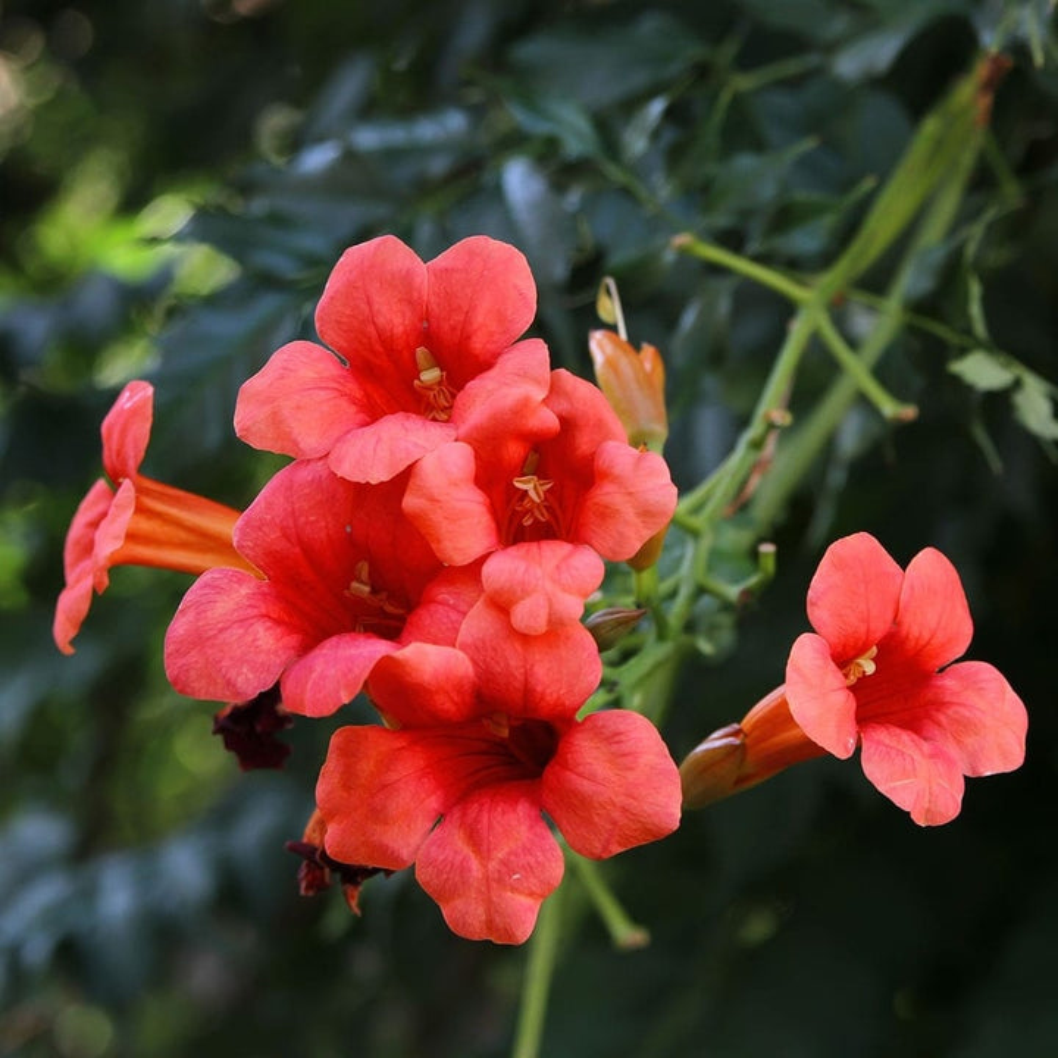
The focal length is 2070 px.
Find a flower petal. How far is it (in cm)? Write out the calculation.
Pixel: (80, 565)
Edge pixels: (62, 651), (97, 481)
Apparent size = √((97 − 62)² + (651 − 481)²) = 174 px
Physical size ≈ 3.1 cm
Depth = focal length × physical size / apparent size = 2070 × 3.1 / 174 = 36.9 cm
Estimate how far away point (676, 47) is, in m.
0.491
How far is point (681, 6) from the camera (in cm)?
53.3
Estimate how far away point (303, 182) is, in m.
0.483
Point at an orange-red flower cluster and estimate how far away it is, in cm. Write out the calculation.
Pixel: (420, 584)
Edge pixels: (332, 272), (526, 936)
Apparent size = √((526 − 332)² + (936 − 272)²) = 692 px
Physical size ≈ 10.9 cm
Depth = focal length × physical size / apparent size = 2070 × 10.9 / 692 = 32.6 cm
